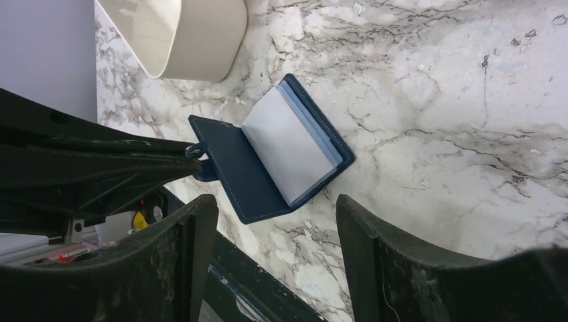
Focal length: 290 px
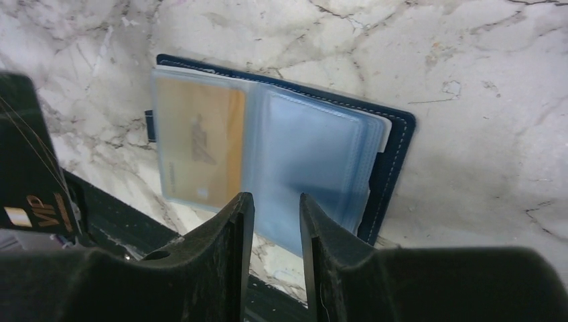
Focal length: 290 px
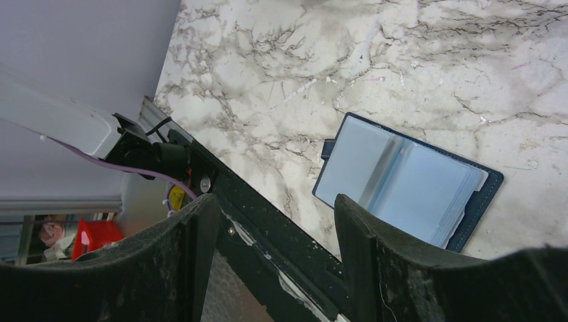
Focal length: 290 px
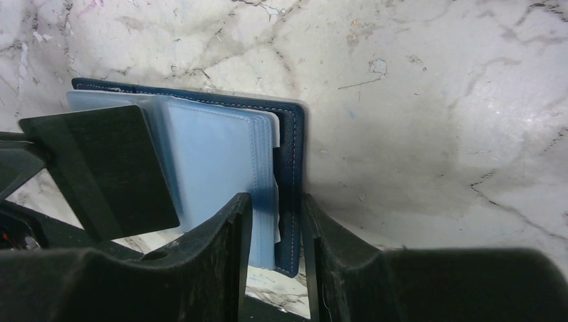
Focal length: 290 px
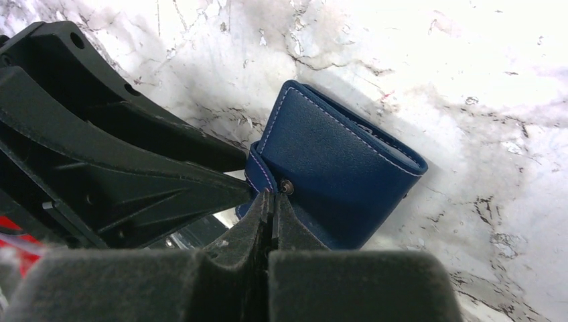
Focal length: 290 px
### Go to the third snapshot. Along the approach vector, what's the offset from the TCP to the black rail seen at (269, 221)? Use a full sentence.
The approach-axis offset between the TCP and the black rail seen at (269, 221) is 0.112 meters.

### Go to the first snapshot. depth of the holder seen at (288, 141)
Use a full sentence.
Seen from the camera, the holder seen at (288, 141) lies at a depth of 0.273 meters.

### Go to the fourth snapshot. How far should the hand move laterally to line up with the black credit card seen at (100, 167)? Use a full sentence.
The left-right offset of the black credit card seen at (100, 167) with respect to the end effector is 0.095 meters left.

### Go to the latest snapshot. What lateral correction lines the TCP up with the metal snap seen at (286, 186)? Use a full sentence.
In the left-right direction, the metal snap seen at (286, 186) is displaced from the claw by 0.006 meters right.

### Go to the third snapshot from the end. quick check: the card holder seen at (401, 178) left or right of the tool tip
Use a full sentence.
To bring the tool in line with the card holder seen at (401, 178), nudge it right.

